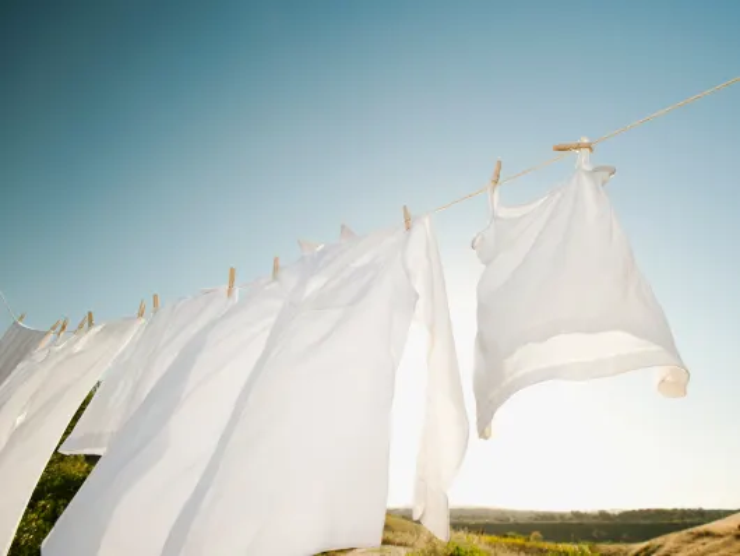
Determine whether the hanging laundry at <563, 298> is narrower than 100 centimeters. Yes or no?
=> yes
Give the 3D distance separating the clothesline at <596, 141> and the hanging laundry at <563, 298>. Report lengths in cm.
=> 48 centimeters
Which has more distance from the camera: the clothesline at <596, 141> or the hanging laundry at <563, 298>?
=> the clothesline
